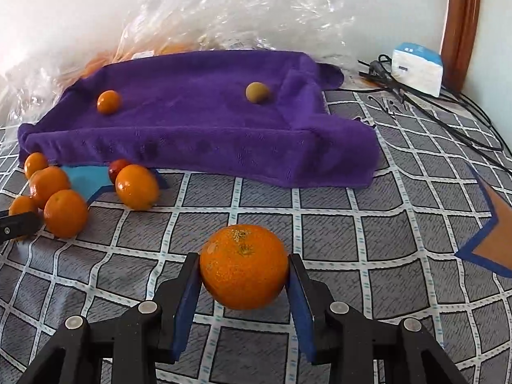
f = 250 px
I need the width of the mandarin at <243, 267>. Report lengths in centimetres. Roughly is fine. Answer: Around 4 cm, I'd say.
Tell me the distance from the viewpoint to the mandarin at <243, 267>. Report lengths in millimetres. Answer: Around 98 mm.
